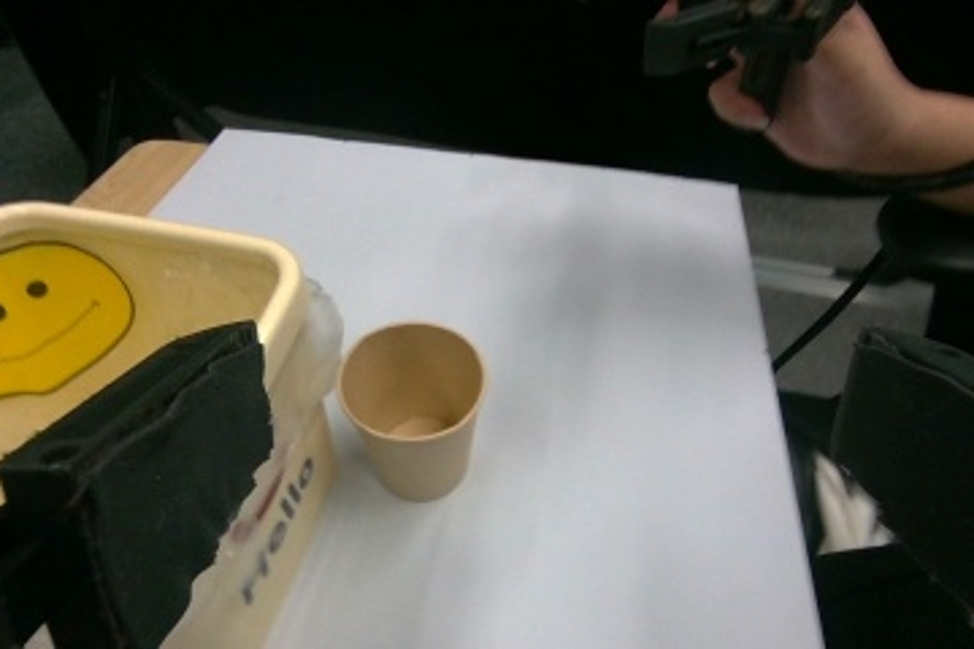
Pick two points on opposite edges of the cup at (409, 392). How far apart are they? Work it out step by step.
Actual size ≈ 9.2 cm
Edges: (391, 491), (423, 324)
Apparent size = √((423 - 391)² + (491 - 324)²) = 170 px
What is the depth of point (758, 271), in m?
1.441
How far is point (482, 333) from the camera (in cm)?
42.0
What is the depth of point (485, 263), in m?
0.471
